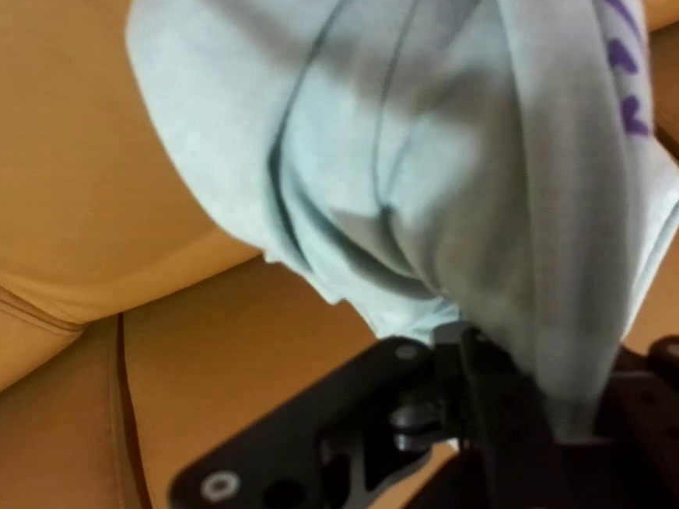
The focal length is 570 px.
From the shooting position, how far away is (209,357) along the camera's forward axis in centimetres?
54.7

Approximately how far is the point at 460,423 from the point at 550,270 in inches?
1.56

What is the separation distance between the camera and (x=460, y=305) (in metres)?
0.121

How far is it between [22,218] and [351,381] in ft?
1.324

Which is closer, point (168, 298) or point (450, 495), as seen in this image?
point (450, 495)

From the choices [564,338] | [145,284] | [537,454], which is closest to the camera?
[537,454]

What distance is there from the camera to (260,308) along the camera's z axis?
552mm

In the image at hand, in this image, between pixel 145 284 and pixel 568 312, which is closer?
pixel 568 312

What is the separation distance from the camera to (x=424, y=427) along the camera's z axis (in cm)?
12.1

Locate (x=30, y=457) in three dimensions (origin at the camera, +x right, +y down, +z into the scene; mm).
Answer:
(-281, 187, 558)

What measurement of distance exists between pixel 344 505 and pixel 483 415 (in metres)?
0.029

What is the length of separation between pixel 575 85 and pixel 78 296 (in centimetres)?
51.2

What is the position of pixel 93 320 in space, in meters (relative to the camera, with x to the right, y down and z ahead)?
(-0.247, 0.067, 0.610)

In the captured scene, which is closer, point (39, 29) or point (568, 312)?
point (568, 312)

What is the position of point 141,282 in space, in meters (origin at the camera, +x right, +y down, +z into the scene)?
(-0.178, 0.026, 0.542)

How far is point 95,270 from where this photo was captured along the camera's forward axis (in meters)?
0.506

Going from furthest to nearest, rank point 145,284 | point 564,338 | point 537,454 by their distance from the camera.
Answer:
point 145,284 → point 564,338 → point 537,454

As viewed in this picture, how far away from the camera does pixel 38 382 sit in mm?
596

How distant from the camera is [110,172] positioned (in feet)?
1.395

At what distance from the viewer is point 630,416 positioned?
0.292ft

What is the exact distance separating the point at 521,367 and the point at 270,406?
42.4 cm

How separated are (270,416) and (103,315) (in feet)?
1.679

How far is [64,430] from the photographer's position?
1.846 ft
